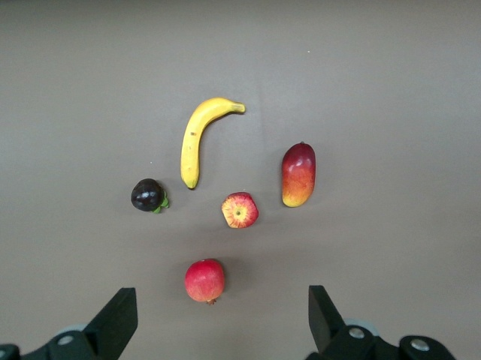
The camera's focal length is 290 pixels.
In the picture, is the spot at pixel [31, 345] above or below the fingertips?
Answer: below
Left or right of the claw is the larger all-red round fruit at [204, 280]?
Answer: left
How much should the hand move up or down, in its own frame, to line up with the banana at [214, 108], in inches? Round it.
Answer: up: 7 inches
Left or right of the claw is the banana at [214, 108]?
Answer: left
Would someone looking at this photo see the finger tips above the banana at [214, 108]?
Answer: no
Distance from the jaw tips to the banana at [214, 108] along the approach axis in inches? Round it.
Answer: 15 inches
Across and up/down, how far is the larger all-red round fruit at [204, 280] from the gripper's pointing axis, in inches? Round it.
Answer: left: 2 inches, down: 6 inches
